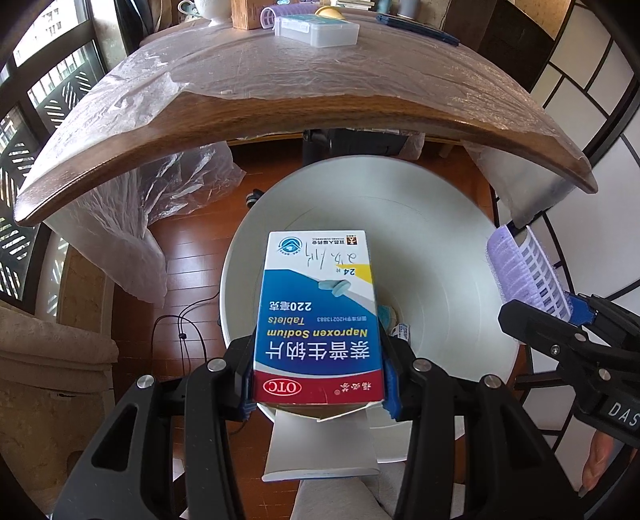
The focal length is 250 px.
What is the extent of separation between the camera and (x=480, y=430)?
0.154 feet

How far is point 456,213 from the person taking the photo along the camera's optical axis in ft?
0.761

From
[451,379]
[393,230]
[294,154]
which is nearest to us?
[451,379]

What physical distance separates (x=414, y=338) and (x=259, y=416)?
693 mm

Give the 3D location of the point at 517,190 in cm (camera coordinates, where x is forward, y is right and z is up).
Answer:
(34.2, 38.3, 13.6)

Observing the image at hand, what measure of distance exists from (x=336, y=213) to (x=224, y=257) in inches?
32.64

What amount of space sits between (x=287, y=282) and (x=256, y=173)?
113.3cm

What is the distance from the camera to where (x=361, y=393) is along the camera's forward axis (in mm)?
73

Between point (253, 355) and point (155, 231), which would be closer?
point (253, 355)

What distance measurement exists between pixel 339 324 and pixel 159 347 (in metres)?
1.021

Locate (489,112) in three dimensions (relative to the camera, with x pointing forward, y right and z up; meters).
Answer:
(0.138, 0.141, 0.123)

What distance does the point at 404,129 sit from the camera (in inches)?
5.11

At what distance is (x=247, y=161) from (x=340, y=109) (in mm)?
1158

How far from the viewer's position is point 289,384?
0.244 feet

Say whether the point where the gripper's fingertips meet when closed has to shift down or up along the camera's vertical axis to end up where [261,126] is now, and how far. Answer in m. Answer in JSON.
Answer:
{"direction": "up", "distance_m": 0.105}

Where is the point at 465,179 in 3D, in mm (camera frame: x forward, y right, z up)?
(1210, 876, 485)

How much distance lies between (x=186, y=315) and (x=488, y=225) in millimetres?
996

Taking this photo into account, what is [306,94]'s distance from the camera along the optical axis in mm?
114

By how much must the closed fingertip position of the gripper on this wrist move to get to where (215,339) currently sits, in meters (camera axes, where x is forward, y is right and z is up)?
(0.711, -0.389, -0.263)

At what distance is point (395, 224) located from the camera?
0.279m

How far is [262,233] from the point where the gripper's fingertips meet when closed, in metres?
0.110

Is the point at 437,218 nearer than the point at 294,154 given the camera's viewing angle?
Yes

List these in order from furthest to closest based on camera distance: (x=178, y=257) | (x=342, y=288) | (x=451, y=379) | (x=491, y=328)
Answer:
(x=178, y=257) → (x=491, y=328) → (x=342, y=288) → (x=451, y=379)

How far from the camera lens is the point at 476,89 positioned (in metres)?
0.159

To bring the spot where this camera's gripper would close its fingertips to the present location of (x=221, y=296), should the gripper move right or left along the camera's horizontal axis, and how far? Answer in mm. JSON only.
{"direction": "left", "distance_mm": 70}

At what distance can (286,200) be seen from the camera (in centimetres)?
22.0
